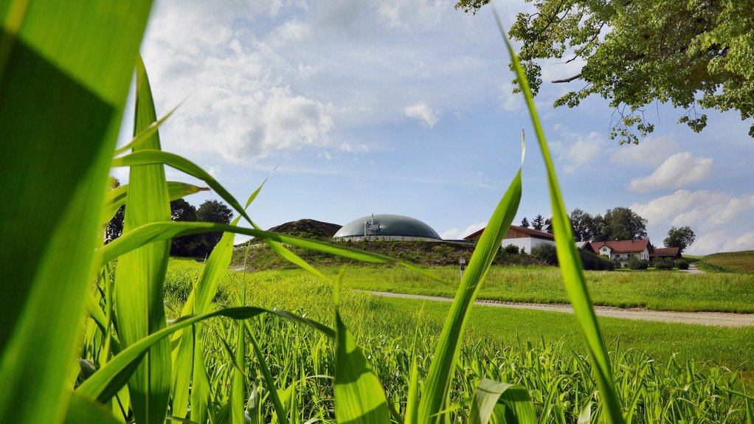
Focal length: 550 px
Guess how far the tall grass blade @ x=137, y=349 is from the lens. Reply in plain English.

About 68.1 cm from the camera.

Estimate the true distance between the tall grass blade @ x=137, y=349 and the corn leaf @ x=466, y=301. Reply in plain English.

About 41.7 cm.

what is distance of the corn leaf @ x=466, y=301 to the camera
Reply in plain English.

Around 69.5 cm.

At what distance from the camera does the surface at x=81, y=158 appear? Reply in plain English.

65.9 cm, roughly.

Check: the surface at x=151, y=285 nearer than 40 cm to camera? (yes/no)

no

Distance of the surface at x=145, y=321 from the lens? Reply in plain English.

Close to 70.3 cm.

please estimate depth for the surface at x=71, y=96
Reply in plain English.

Close to 65.8 cm.

